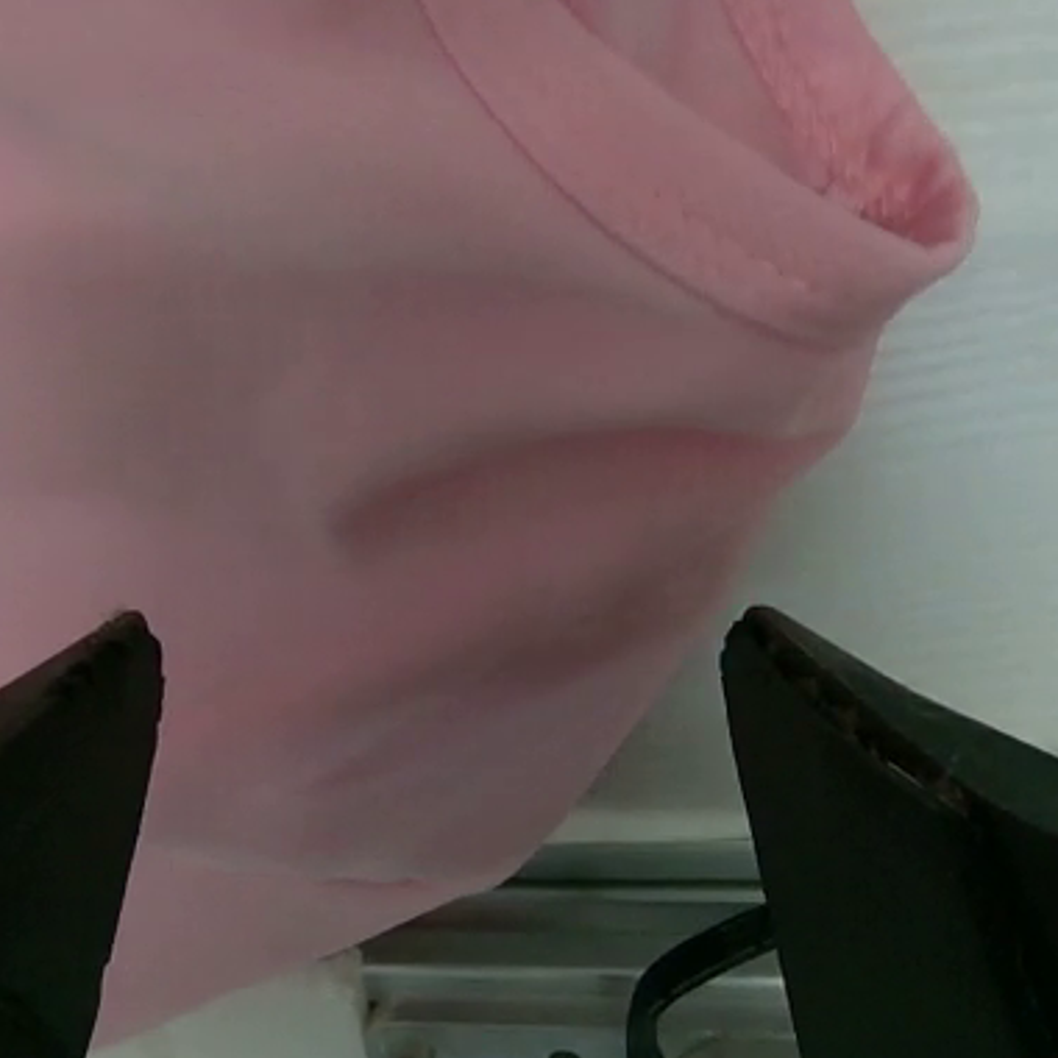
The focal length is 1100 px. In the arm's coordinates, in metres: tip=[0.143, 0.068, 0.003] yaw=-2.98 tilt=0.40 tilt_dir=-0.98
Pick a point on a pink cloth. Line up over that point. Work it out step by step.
Pink cloth: pixel (335, 229)
Where the gripper would land: (457, 558)
Gap right in the picture ≈ -0.016 m
Gap up in the picture ≈ 0.049 m
Picture right, in the arm's axes = (cos(yaw), sin(yaw)) = (cos(-2.98), sin(-2.98)) = (-0.987, -0.161)
Picture up, in the arm's axes = (-sin(yaw), cos(yaw)) = (0.161, -0.987)
Move = gap right × picture right + gap up × picture up = -0.016 × (-0.987, -0.161) + 0.049 × (0.161, -0.987) = (0.024, -0.046) m
New position = tip + move = (0.143, 0.068) + (0.024, -0.046) = (0.167, 0.022) m
Distance to move = √(0.024² + (-0.046)²) = 0.052 m
Lined up before moving (within 0.02 m)? 0.052 ≥ 0.02, so no
